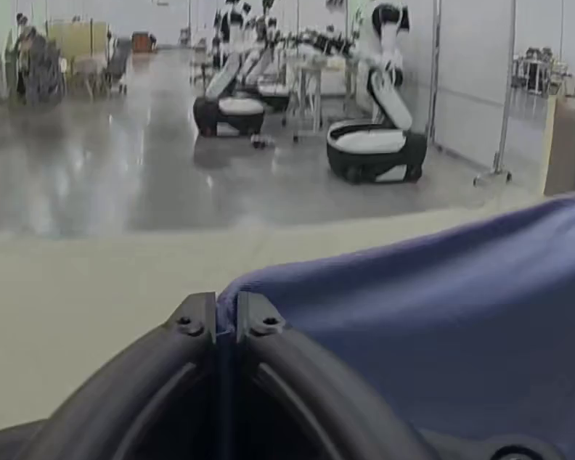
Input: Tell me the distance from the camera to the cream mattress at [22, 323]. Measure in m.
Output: 0.73 m
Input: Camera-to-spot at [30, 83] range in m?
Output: 5.37 m
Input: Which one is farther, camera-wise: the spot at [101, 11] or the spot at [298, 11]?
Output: the spot at [101, 11]
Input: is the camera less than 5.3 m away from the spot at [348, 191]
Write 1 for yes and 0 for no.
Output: 1
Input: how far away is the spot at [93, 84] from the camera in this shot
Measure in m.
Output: 6.23 m
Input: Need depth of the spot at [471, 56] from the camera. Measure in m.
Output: 2.98 m
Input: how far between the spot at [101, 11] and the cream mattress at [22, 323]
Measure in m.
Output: 8.28 m
